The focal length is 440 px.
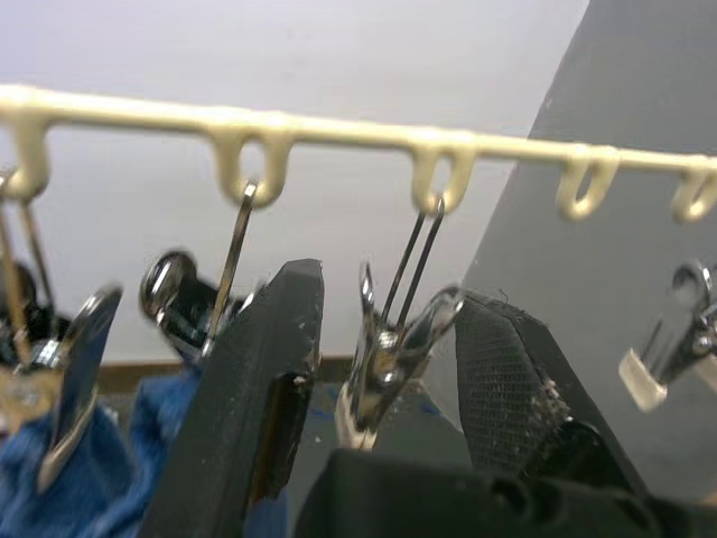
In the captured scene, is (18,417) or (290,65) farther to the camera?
(290,65)

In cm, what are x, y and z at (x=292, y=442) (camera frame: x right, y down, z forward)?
(-1.1, 2.7, 6.8)

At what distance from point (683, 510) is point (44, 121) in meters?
0.155

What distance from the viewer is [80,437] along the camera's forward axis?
14.4 cm

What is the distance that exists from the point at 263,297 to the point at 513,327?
1.84 inches

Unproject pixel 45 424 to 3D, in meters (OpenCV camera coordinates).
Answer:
(-0.099, 0.048, 0.136)

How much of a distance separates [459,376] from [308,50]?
0.730 meters

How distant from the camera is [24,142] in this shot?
4.69 inches

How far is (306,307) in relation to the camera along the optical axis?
0.079 m

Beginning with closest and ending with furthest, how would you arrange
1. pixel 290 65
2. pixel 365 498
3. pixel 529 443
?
pixel 365 498 < pixel 529 443 < pixel 290 65

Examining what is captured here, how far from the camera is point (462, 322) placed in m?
0.098

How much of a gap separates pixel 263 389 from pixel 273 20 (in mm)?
743

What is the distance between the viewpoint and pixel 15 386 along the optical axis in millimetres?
135

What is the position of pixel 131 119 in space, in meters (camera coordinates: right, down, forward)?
(-0.064, -0.042, 0.121)

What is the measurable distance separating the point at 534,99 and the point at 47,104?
3.067ft

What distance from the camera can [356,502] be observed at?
44mm

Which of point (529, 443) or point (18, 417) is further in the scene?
point (18, 417)

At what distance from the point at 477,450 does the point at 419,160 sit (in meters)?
0.091

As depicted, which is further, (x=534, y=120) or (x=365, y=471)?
(x=534, y=120)

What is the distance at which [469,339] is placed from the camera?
92mm

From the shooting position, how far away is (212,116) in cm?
10.2

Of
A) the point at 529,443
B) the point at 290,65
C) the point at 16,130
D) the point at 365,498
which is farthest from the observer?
the point at 290,65

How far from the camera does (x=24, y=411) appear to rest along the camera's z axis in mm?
134
